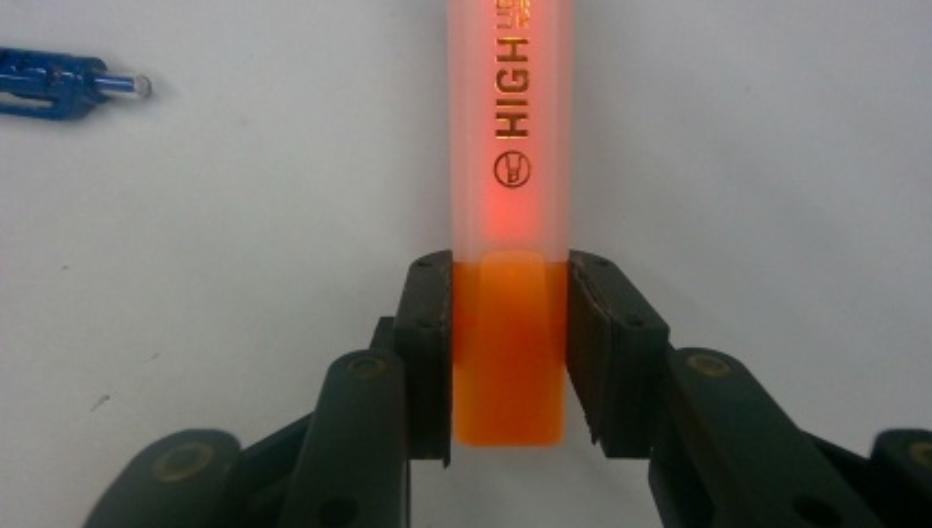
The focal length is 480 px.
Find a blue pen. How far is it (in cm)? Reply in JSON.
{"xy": [56, 84], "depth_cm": 11.4}
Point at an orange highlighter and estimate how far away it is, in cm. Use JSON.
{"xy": [508, 34], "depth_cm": 7.7}
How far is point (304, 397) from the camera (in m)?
0.13
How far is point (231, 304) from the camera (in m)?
0.13
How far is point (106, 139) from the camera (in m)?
0.12
